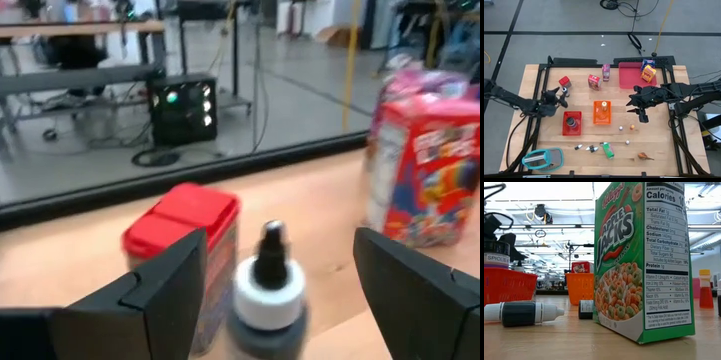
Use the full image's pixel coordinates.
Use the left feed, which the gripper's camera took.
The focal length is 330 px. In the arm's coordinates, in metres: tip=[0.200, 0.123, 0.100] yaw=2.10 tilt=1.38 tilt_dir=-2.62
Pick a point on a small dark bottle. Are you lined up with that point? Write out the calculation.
Small dark bottle: at (269, 290)
Spot straight below the gripper: (269, 298)
Error right in the picture ≈ 0.001 m
Error up in the picture ≈ 0.003 m
Picture right, in the arm's axes = (cos(yaw), sin(yaw)) = (cos(2.10), sin(2.10)) = (-0.505, 0.863)
Picture up, in the arm's axes = (-sin(yaw), cos(yaw)) = (-0.863, -0.505)
Move = error right * picture right + error up * picture up = 0.001 * (-0.505, 0.863) + 0.003 * (-0.863, -0.505) = (-0.003, -0.001) m
Goal = tip + move = (0.200, 0.123) + (-0.003, -0.001) = (0.197, 0.122) m
Length of the move = sqrt((-0.003)^2 + (-0.001)^2) = 0.003 m
Lined up (within 0.02 m)? 0.003 < 0.02, so yes
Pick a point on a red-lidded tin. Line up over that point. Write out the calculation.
Red-lidded tin: at (188, 211)
Spot straight below the gripper: (269, 298)
Error right in the picture ≈ -0.042 m
Error up in the picture ≈ 0.066 m
Picture right, in the arm's axes = (cos(yaw), sin(yaw)) = (cos(2.10), sin(2.10)) = (-0.505, 0.863)
Picture up, in the arm's axes = (-sin(yaw), cos(yaw)) = (-0.863, -0.505)
Move = error right * picture right + error up * picture up = -0.042 * (-0.505, 0.863) + 0.066 * (-0.863, -0.505) = (-0.036, -0.070) m
Goal = tip + move = (0.200, 0.123) + (-0.036, -0.070) = (0.164, 0.053) m
Length of the move = sqrt((-0.036)^2 + (-0.070)^2) = 0.079 m
Lined up before moving (within 0.02 m)? 0.079 >= 0.02, so no
